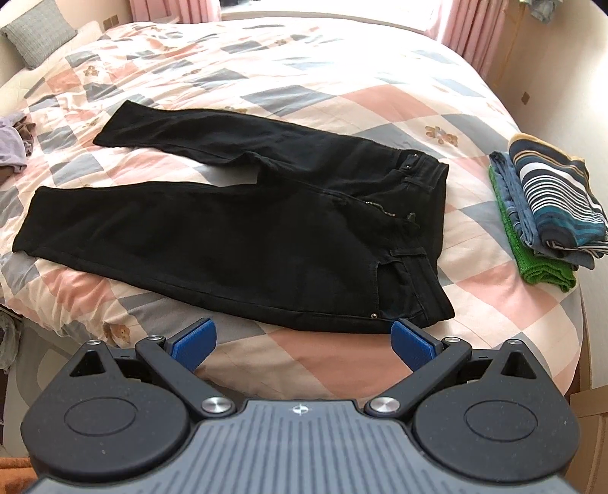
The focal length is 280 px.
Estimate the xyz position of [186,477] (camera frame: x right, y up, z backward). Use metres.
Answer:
(-0.020, -0.037, -0.035)

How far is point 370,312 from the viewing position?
321 millimetres

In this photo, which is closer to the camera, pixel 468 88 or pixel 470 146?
pixel 470 146

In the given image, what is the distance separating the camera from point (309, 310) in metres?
0.329

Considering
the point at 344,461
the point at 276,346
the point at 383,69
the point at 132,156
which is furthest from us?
the point at 383,69

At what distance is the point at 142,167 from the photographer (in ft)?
1.576

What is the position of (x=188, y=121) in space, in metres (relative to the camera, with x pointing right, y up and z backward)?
(-0.248, 0.304, -0.533)

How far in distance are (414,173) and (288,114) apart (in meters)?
0.304

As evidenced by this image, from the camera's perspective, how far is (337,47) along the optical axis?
0.796 meters

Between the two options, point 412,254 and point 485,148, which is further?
point 485,148

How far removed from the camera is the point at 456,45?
1244mm

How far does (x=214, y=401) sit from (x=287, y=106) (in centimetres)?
64.1

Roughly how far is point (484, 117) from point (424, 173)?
392mm

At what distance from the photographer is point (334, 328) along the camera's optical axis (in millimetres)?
320

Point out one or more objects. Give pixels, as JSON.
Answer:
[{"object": "grey pillow", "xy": [36, 36]}]

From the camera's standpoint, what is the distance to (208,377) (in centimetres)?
34.7

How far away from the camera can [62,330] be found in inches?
14.63

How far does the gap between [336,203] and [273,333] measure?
0.649ft
